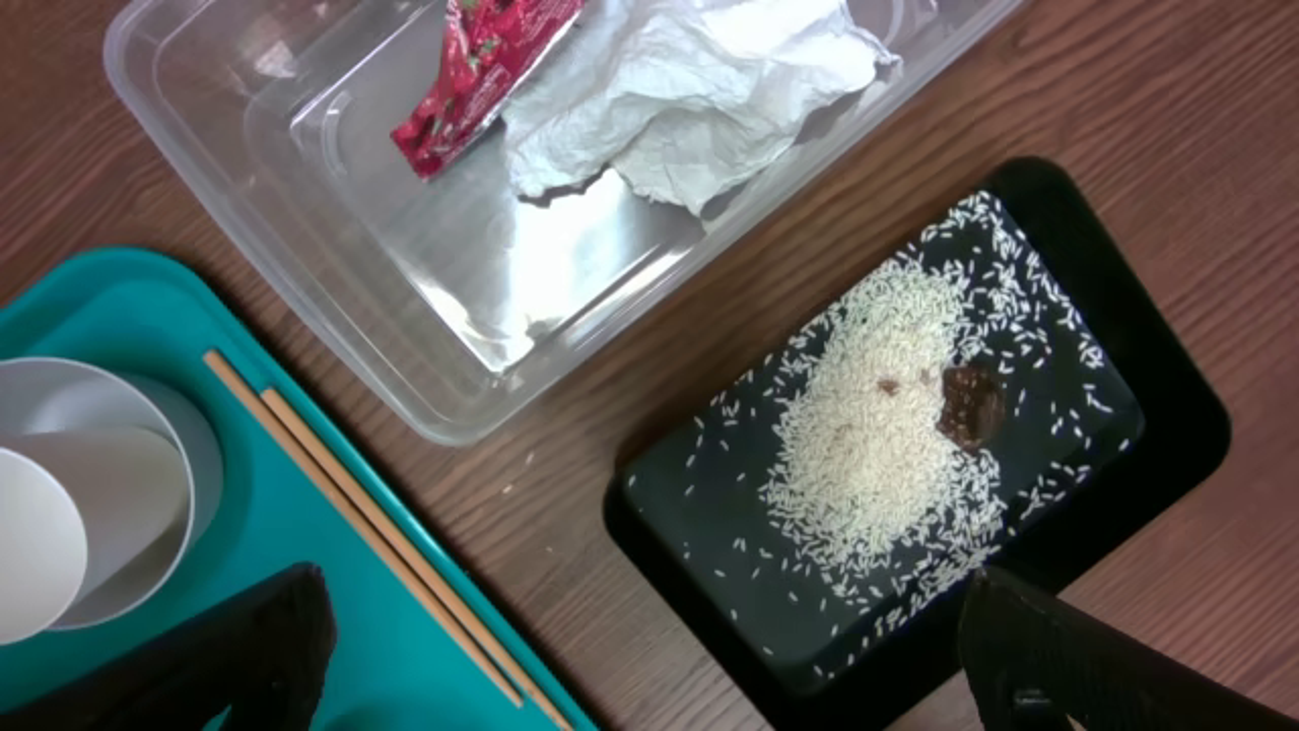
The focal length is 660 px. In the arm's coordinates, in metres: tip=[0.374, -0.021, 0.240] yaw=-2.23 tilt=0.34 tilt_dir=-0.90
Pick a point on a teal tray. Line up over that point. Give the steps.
Teal tray: pixel (124, 313)
Spot straight below the gripper: (606, 382)
Error right in the picture: about -0.235 m
Error up in the picture: about 0.036 m
Picture right, in the arm's axes = (cos(yaw), sin(yaw)) = (cos(-2.23), sin(-2.23)) = (-0.612, -0.790)
Picture up, in the arm's axes = (-sin(yaw), cos(yaw)) = (0.790, -0.612)
Move = error right * picture right + error up * picture up = -0.235 * (-0.612, -0.790) + 0.036 * (0.790, -0.612) = (0.172, 0.164) m
New position = tip + move = (0.374, -0.021) + (0.172, 0.164) = (0.546, 0.143) m
Length of the move = sqrt(0.172^2 + 0.164^2) = 0.238 m
Lined up already (within 0.02 m)? 0.238 >= 0.02, so no
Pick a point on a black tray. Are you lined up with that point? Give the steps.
Black tray: pixel (1180, 425)
Spot straight below the gripper: (606, 382)
Error right in the picture: about 0.303 m
Error up in the picture: about -0.022 m
Picture right, in the arm's axes = (cos(yaw), sin(yaw)) = (cos(-2.23), sin(-2.23)) = (-0.612, -0.790)
Picture up, in the arm's axes = (-sin(yaw), cos(yaw)) = (0.790, -0.612)
Move = error right * picture right + error up * picture up = 0.303 * (-0.612, -0.790) + (-0.022) * (0.790, -0.612) = (-0.203, -0.226) m
New position = tip + move = (0.374, -0.021) + (-0.203, -0.226) = (0.171, -0.247) m
Length of the move = sqrt((-0.203)^2 + (-0.226)^2) = 0.304 m
Lined up (within 0.02 m)? 0.304 >= 0.02, so no
